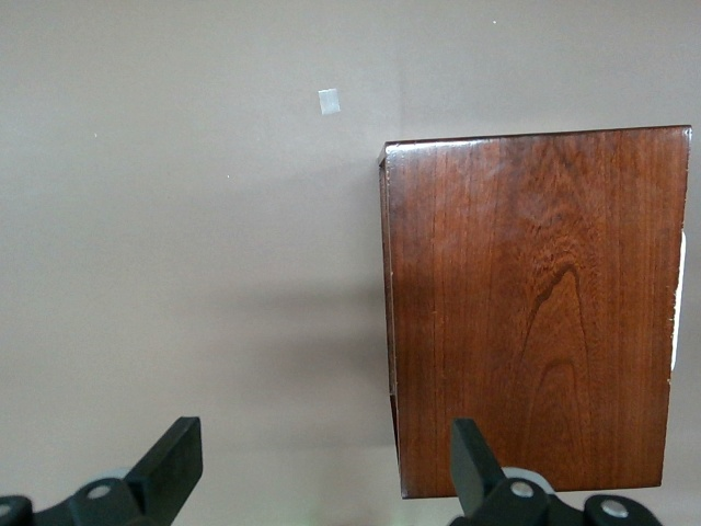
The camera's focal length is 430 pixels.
**Question:** Where along the depth axis is point (642,22), counting from the camera?
**Answer:** 52.4 cm

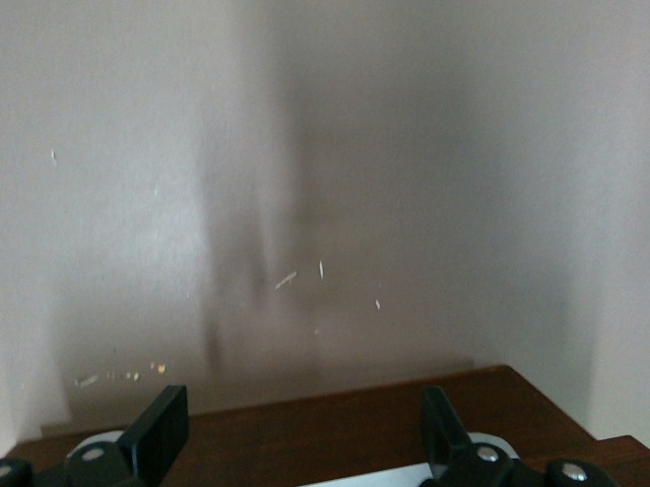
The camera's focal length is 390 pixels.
**Question:** Where along the depth axis is point (183,285), counting from the camera?
**Answer:** 24.7 cm

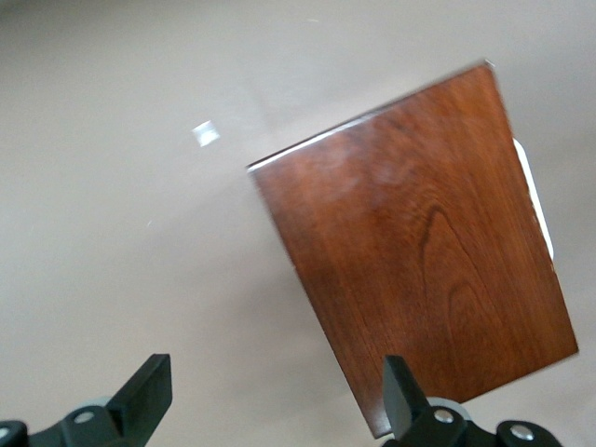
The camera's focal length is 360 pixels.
**Question:** Where along the depth axis is point (167,426), counting from the camera?
**Answer:** 63.0 cm

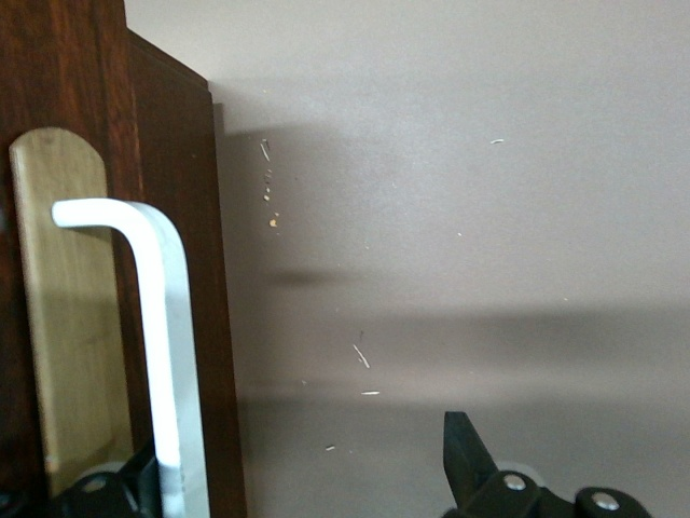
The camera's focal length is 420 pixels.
**Question:** Where along the depth axis is point (306,165), counting from the camera?
**Answer:** 25.6 cm

